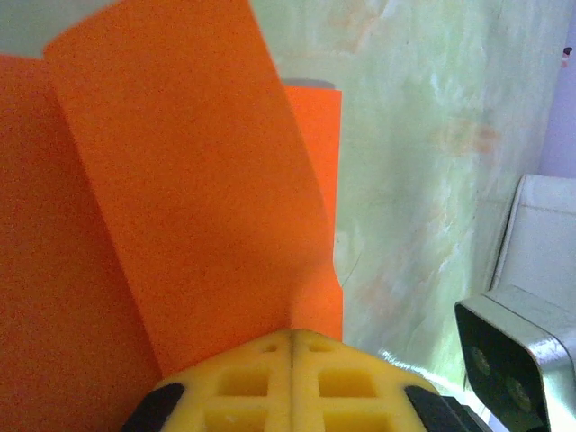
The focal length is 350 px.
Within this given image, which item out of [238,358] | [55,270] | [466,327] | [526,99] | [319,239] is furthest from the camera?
[526,99]

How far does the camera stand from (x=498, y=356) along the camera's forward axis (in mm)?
114

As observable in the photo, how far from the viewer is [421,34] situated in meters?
0.129

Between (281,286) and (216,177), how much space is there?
0.109ft

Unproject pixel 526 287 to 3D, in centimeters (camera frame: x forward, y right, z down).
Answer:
(33.9, 23.2, 7.0)

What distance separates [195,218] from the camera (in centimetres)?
7.0

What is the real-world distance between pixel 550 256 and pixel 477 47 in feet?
0.824

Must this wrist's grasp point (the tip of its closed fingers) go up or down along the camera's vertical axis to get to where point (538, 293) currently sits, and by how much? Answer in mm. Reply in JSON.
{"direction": "down", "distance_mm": 44}

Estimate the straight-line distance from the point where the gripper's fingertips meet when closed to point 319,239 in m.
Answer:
0.024

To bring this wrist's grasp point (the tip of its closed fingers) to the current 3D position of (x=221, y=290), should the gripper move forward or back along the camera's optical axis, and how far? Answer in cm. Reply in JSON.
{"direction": "back", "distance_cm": 1.9}

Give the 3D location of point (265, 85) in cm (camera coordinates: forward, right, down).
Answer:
(7.2, -0.5, -2.7)

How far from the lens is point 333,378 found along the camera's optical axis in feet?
0.234

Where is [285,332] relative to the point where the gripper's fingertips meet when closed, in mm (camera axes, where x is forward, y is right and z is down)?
(-8, -2, -1)

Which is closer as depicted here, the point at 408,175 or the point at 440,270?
the point at 408,175

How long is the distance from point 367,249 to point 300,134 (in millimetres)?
62

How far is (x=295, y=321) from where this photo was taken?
3.72 inches

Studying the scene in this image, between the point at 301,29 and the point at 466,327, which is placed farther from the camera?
the point at 466,327

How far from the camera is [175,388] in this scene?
0.208 feet

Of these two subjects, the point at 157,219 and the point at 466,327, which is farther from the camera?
the point at 466,327

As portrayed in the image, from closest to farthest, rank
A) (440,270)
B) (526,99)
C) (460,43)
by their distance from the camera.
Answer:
1. (460,43)
2. (440,270)
3. (526,99)

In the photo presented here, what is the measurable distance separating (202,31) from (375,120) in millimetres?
69

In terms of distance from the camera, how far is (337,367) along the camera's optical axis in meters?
0.071

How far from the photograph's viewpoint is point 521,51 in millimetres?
268

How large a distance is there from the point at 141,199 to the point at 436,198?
0.500ft

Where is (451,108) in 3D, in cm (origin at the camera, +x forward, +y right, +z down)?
(16.9, 7.9, -5.2)

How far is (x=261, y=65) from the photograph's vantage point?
0.233ft
